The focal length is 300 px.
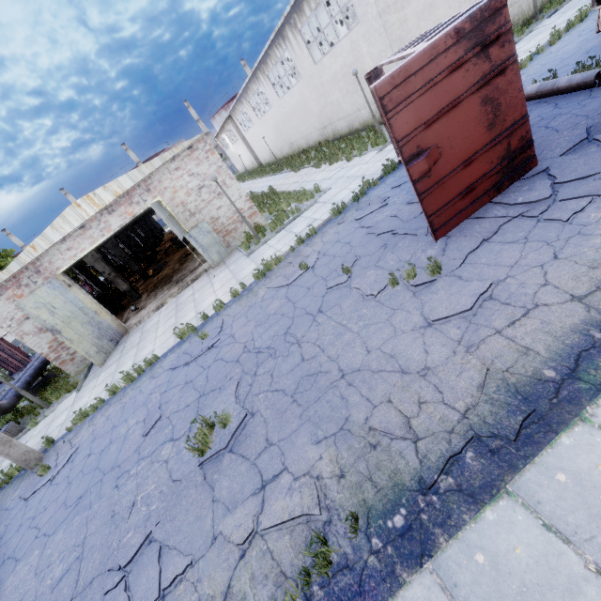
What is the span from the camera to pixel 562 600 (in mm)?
2168

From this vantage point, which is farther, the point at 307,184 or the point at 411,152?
the point at 307,184

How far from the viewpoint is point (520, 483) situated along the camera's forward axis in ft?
9.07

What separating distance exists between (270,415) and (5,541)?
7579 mm

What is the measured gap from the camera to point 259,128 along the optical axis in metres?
35.7

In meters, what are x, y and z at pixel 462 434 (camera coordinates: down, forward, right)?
(1.47, 3.30, 1.78)

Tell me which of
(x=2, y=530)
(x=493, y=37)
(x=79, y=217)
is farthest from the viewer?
(x=79, y=217)

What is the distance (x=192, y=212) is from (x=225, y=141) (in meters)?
46.2

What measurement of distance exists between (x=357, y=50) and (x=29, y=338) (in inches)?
869

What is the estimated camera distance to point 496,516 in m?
2.69

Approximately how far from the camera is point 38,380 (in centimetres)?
1639

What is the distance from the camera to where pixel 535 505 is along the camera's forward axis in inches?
102

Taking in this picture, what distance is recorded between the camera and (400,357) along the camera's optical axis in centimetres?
459

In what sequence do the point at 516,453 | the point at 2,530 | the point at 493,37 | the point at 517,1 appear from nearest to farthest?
the point at 516,453
the point at 493,37
the point at 2,530
the point at 517,1

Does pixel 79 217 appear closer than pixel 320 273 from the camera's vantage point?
No

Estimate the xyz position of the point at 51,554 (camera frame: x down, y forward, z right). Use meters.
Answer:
(4.85, 5.74, -4.76)

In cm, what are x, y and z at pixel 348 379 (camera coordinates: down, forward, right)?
(128, 483, 78)

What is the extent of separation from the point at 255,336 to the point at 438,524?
17.9 ft

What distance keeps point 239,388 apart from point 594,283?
5.96 meters

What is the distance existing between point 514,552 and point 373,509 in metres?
1.27

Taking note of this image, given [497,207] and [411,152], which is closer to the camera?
[411,152]

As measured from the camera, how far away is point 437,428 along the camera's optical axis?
3.53m

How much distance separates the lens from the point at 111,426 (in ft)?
27.6
